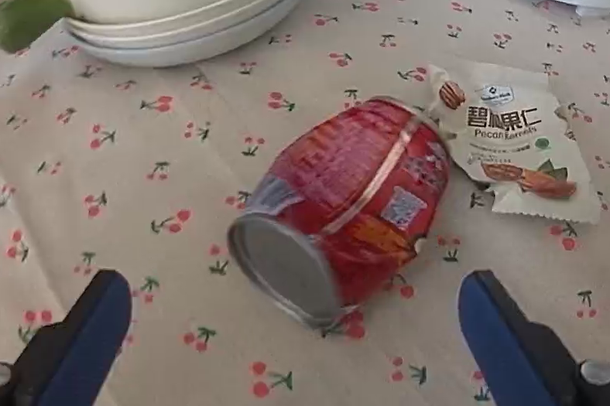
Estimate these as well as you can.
Input: If the photo were rotated a quarter turn counterclockwise, would the packet at (505, 131) end up nearer the bottom or top?
[A] bottom [B] top
Output: [B]
Input: Should the camera swing left or right to bring the packet at (505, 131) toward the centre of the view?
[A] left [B] right
Output: [B]
